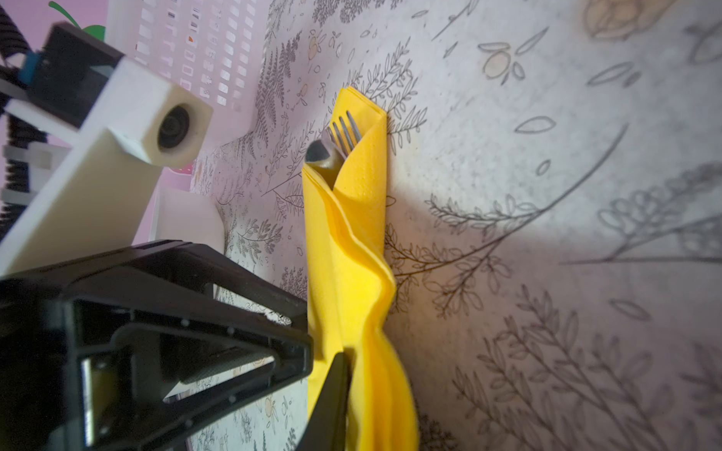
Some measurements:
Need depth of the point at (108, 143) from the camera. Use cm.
About 9.5 cm from the camera.
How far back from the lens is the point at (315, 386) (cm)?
Looks like 12.0 cm.
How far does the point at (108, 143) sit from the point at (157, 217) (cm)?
Roughly 18.5 cm in a straight line.
